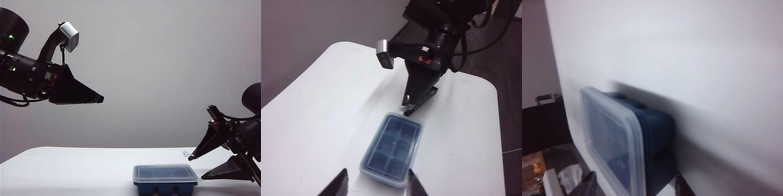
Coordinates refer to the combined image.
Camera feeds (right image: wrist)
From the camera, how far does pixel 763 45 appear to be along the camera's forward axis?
80 millimetres

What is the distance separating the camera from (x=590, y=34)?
0.248 meters

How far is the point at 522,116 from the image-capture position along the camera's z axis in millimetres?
1670

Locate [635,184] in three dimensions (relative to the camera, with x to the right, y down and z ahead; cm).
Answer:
(-1.0, 5.2, 11.9)

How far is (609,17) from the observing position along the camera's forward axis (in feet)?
0.638

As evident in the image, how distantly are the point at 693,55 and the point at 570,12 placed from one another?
0.266m

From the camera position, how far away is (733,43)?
0.297 feet

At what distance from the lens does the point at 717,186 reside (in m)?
0.117

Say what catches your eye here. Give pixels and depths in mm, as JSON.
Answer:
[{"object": "box", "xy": [528, 171], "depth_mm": 2052}, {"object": "lid", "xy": [609, 142], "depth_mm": 150}]

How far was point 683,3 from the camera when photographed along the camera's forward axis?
0.112 metres

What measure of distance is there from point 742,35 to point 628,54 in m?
0.111

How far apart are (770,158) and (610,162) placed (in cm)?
11.3

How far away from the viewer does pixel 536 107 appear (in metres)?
1.726

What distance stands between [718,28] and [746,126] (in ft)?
0.162

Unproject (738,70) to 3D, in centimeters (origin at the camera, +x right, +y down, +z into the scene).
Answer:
(4.0, -1.3, 9.1)

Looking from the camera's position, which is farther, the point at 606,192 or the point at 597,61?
the point at 606,192

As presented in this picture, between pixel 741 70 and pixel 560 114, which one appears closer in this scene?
pixel 741 70
